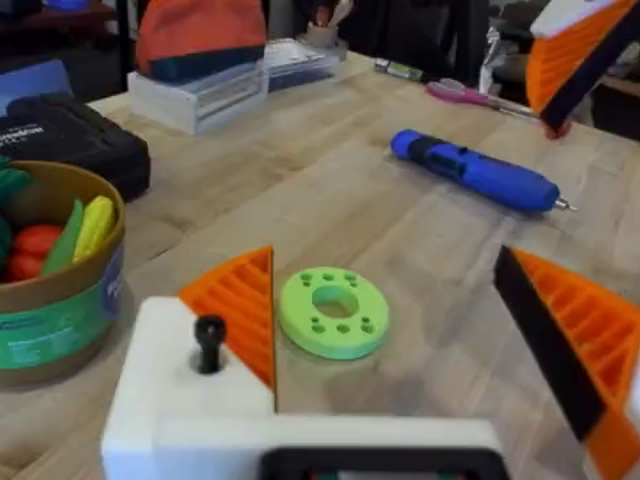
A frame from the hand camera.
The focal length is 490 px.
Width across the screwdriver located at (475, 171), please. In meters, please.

Approximately 0.045 m

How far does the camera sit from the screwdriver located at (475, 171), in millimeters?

Approximately 576 mm

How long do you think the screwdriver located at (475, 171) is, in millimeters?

Approximately 232 mm

